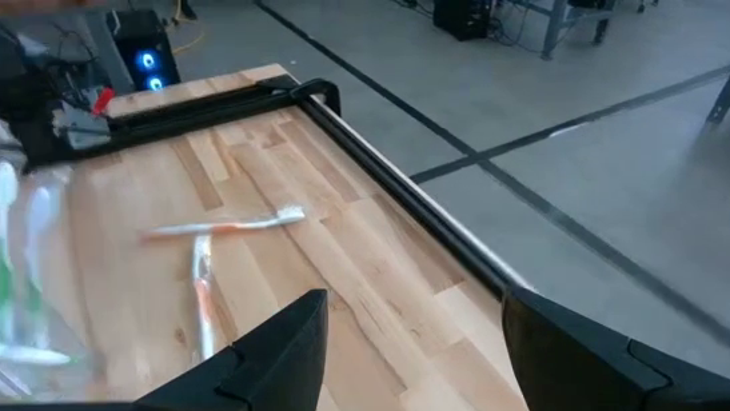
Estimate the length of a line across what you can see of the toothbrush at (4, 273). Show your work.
Actual span ~ 13.5 cm
Edge pixels: (4, 162), (4, 340)
Span in the image = 340 - 162 = 178 px
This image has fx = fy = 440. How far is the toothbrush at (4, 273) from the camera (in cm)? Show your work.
Distance = focal length * actual span / span in the image = 440 * 13.5 / 178 = 33.4 cm
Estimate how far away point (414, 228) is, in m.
0.503
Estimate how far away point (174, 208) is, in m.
0.528
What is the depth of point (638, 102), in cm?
259.9
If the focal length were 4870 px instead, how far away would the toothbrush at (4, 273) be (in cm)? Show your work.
Distance = focal length * actual span / span in the image = 4870 * 13.5 / 178 = 369.4 cm
